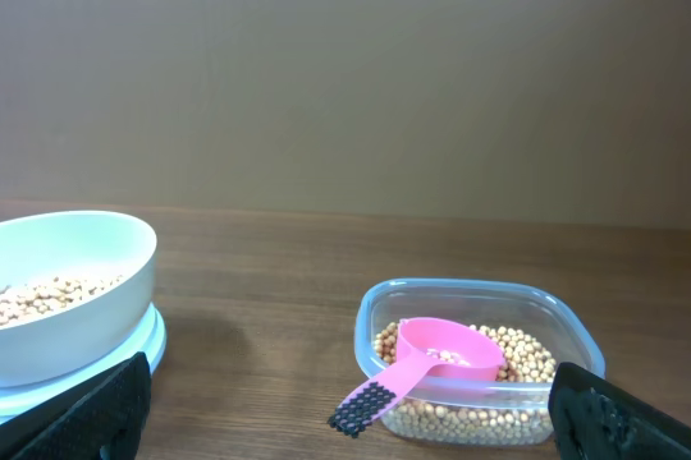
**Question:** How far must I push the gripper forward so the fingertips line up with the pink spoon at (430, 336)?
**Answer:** I'd say 18.9 centimeters.

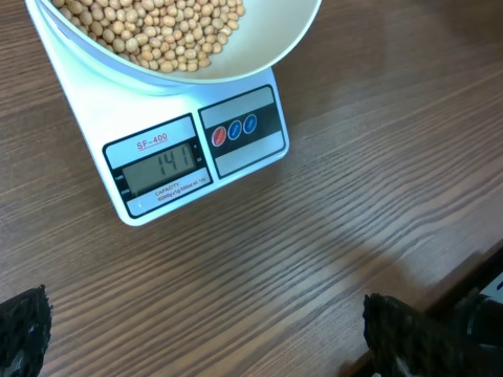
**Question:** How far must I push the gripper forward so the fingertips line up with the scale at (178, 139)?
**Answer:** I'd say 16.4 centimeters.

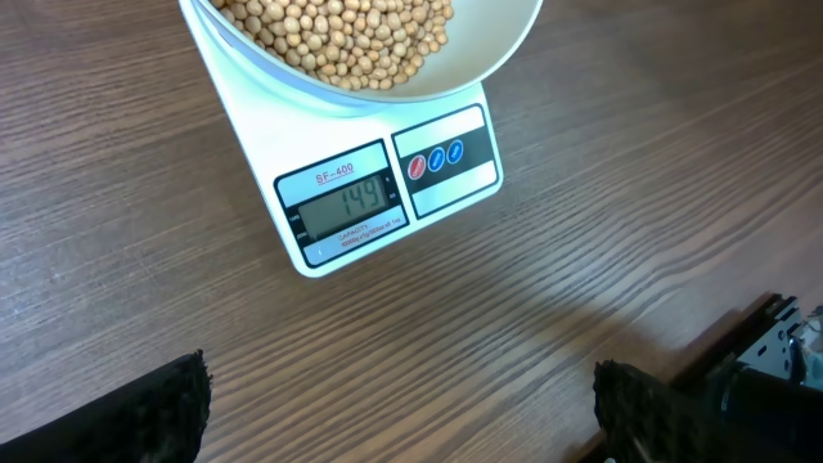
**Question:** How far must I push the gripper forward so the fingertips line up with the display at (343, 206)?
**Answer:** I'd say 15.2 centimeters.

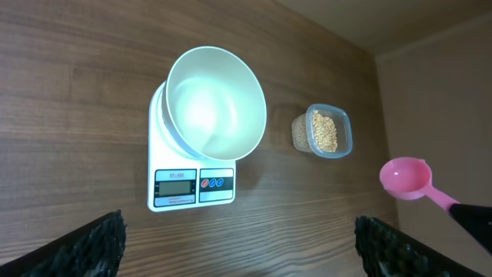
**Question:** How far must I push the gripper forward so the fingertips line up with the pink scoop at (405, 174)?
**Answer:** I'd say 28.5 centimeters.

